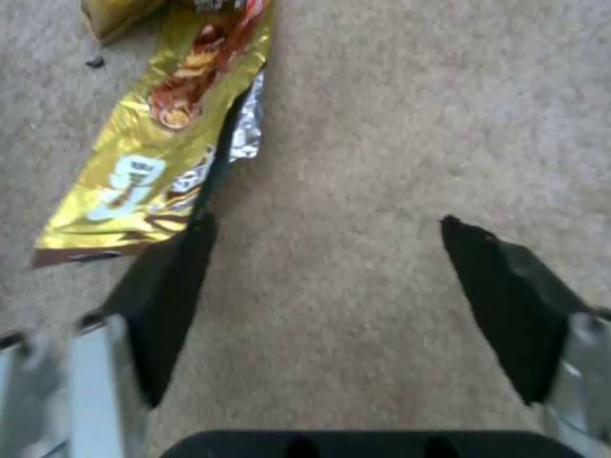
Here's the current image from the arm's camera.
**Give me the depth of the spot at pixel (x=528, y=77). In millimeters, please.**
About 169 mm

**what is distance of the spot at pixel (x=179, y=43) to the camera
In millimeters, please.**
About 185 mm

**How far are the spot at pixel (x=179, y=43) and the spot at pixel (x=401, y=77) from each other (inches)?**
About 5.2 in

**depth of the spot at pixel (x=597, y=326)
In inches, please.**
About 2.8 in

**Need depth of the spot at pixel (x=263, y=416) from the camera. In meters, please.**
About 0.126 m

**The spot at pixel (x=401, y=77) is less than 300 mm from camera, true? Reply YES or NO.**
YES

